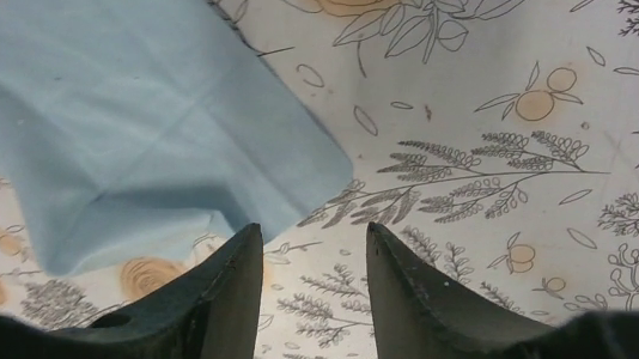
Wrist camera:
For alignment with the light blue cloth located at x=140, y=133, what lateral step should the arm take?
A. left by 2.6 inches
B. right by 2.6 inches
A. left by 2.6 inches
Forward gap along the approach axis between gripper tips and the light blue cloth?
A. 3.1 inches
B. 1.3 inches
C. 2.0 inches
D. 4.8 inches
C. 2.0 inches
